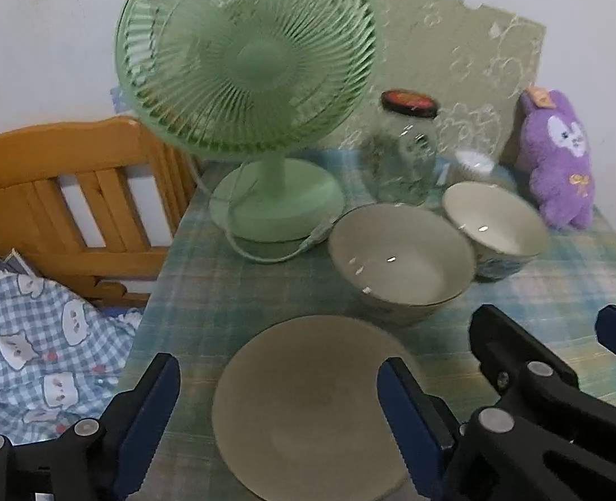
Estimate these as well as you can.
Q1. Depth of pixel (388,115) minus depth of the plain greyish-brown bowl @ (307,410) in centimeters? Format: JSON
A1. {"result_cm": 16.7}

Q2. Between pixel (278,104) and the gold-rimmed grey bowl @ (400,264), how much farther out is the latter in centimeters? Format: JSON
A2. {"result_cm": 7.1}

Q3. Tell me how far into the scene the green desk fan @ (251,44) sits, measured from the camera. [centimeters] Format: JSON
A3. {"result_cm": 20.6}

